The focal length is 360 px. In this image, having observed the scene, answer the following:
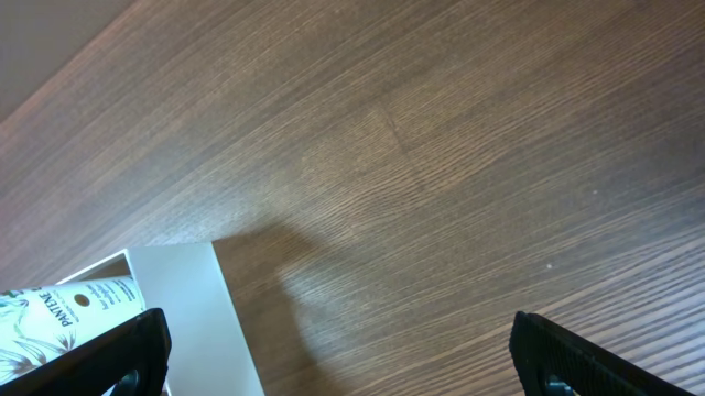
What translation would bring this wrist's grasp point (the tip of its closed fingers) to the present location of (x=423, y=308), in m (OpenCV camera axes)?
(0.064, 0.062, 0.214)

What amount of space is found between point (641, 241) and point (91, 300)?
0.409m

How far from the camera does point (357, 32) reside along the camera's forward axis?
1.132 feet

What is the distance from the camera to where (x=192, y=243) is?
38.2cm

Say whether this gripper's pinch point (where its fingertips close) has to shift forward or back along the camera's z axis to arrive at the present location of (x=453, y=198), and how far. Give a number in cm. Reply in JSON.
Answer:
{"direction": "forward", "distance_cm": 21.4}

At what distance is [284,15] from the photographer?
1.212 ft

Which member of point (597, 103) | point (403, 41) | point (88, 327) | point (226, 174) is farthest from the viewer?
point (226, 174)

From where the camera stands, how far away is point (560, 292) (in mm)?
280

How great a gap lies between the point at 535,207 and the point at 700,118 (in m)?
0.129

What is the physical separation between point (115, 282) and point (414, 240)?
25.0 cm

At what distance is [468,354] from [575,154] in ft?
0.607

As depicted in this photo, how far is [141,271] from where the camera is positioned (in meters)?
0.283

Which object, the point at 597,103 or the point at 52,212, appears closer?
the point at 597,103

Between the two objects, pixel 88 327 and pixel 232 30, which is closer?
pixel 88 327

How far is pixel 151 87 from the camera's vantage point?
415 mm

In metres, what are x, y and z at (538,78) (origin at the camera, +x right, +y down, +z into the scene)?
(0.157, -0.098, 0.296)

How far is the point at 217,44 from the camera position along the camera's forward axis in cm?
39.1

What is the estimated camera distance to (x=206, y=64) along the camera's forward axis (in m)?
0.394

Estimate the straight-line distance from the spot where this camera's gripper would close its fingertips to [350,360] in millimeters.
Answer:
256

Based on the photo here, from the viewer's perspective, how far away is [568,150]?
285mm

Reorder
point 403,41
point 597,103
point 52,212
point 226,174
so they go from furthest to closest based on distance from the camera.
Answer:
point 52,212 → point 226,174 → point 403,41 → point 597,103

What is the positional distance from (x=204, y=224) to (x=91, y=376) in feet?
1.089

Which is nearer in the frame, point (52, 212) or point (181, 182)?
point (181, 182)

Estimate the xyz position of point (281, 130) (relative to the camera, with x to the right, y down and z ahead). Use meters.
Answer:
(-0.068, -0.067, 0.361)

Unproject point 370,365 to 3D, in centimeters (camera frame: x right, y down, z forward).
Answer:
(1.9, 15.2, 31.9)

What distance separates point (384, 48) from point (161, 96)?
0.262m

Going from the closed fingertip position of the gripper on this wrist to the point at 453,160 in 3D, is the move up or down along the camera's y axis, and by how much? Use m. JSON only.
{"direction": "up", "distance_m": 0.067}
